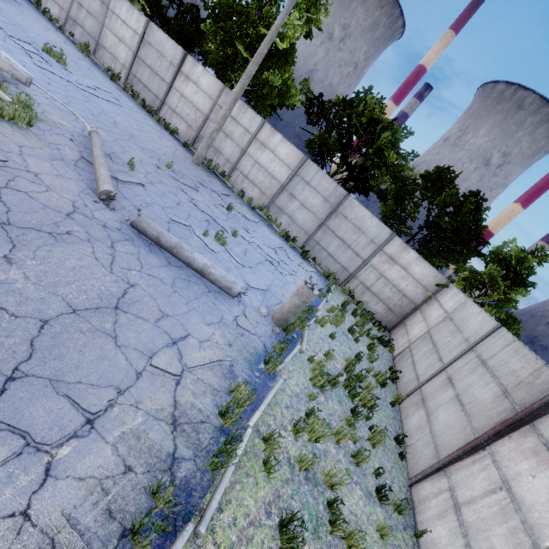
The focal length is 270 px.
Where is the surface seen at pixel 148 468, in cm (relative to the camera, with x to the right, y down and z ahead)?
(-147, 228, 322)

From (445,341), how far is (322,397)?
5332 mm

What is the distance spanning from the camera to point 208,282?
22.5ft

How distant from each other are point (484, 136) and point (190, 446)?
86.8 m

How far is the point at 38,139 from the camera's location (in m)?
6.70

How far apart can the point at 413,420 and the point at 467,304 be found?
15.4 feet

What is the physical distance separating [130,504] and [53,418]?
124cm

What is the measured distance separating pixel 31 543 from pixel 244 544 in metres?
2.18

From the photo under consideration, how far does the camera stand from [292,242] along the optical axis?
13836 mm

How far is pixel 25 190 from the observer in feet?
17.1

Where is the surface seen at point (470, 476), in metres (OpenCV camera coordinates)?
(3.67, 3.78, 5.13)

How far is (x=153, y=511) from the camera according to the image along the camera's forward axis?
9.29 ft

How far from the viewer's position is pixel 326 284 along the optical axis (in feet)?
42.9

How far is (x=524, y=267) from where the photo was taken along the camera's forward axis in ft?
38.9

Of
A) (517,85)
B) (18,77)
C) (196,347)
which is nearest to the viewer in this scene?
(196,347)

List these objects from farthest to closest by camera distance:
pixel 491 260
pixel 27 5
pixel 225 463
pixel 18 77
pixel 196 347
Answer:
pixel 27 5
pixel 491 260
pixel 18 77
pixel 196 347
pixel 225 463

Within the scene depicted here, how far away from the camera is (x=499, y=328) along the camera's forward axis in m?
7.35

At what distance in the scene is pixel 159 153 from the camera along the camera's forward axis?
1176 centimetres

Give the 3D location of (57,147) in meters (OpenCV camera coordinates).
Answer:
(-5.53, -3.25, 7.00)

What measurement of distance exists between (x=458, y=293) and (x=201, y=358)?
429 inches

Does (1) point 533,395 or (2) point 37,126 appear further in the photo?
(2) point 37,126

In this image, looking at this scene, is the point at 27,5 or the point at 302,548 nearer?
the point at 302,548
